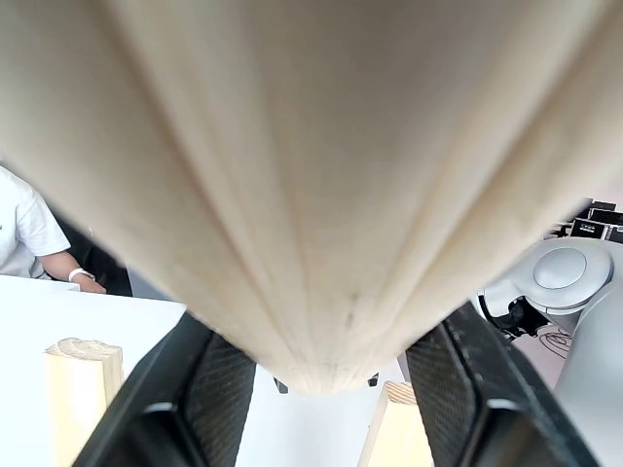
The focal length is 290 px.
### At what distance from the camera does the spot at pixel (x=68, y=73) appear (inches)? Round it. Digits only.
2

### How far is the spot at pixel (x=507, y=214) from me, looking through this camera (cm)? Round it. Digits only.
5

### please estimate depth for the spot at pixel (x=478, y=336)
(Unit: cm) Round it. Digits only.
6

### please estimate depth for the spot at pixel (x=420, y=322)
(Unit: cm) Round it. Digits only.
7

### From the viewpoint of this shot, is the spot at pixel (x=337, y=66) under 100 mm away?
yes

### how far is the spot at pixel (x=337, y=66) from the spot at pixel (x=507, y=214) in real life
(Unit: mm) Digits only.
37

